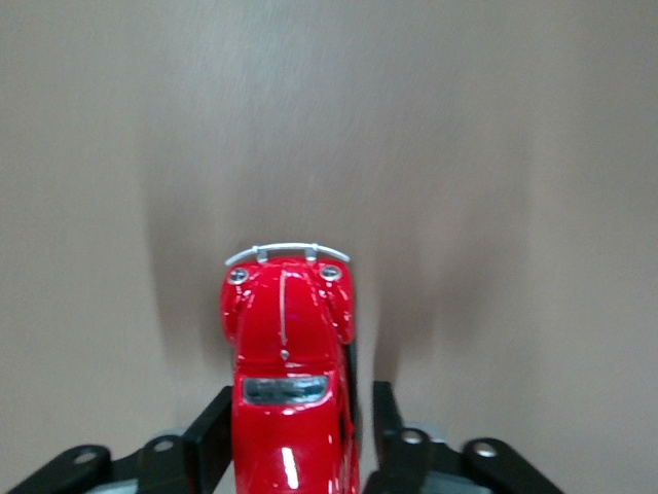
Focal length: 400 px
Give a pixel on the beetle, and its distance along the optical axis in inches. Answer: (286,360), 4.9 inches
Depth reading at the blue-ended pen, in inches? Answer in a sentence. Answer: I don't see a blue-ended pen.
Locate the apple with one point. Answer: This image doesn't seem to have an apple in it.
